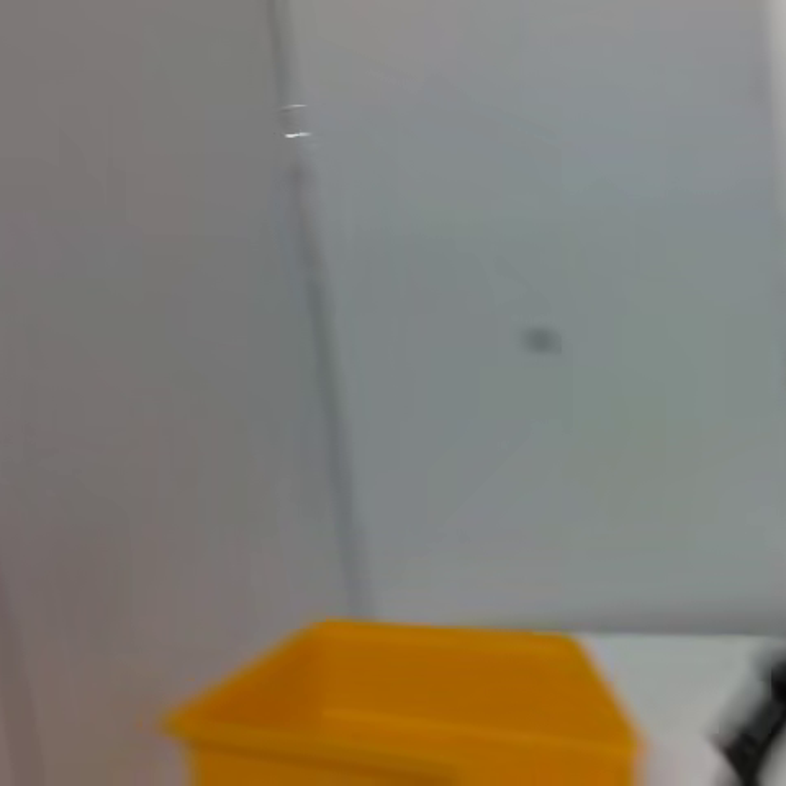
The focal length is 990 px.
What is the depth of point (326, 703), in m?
0.637
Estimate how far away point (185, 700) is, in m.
0.681
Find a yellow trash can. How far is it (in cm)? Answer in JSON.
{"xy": [356, 703], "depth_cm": 64.3}
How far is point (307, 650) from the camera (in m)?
0.624
